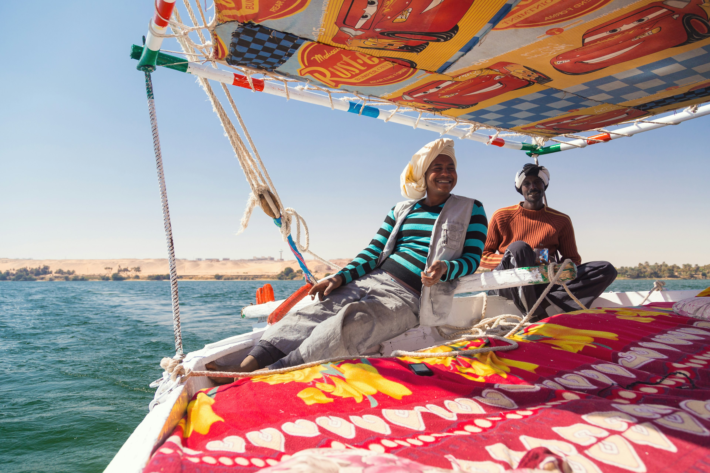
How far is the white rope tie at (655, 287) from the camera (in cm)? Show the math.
Edges: (659, 279), (642, 305)
True size ~ 24.9 cm
Size in the image = sqrt((659 - 642)**2 + (305 - 279)**2) = 31 px
Focal length ~ 360 px
Depth = focal length * true size / size in the image = 360 * 24.9 / 31 = 289.2 cm
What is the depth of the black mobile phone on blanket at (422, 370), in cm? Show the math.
Edges: (408, 364), (433, 374)
True size ~ 10.2 cm
Size in the image = sqrt((433 - 408)**2 + (374 - 364)**2) = 27 px
Depth = focal length * true size / size in the image = 360 * 10.2 / 27 = 136.0 cm
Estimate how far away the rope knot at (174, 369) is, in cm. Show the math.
Edges: (164, 357), (183, 380)
True size ~ 10.5 cm
Size in the image = sqrt((183 - 164)**2 + (380 - 357)**2) = 30 px
Depth = focal length * true size / size in the image = 360 * 10.5 / 30 = 126.0 cm
